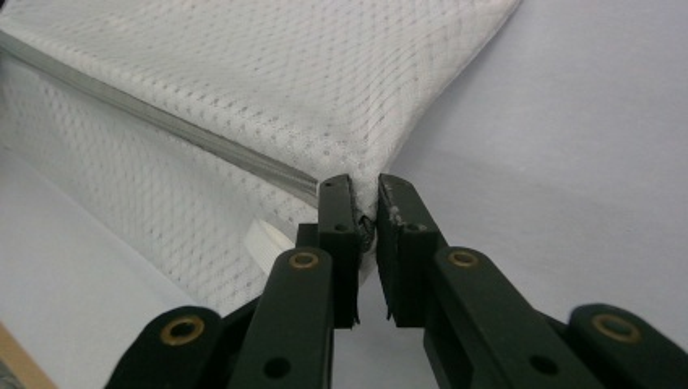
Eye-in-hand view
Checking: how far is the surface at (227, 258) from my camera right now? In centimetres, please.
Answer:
15.0cm
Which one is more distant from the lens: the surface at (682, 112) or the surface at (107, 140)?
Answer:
The surface at (107, 140)
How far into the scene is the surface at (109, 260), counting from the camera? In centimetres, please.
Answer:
18.9cm
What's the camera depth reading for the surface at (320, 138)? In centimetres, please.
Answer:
11.6cm
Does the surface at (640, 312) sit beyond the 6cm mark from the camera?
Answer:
Yes
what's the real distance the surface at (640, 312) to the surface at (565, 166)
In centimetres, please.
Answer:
5.3cm
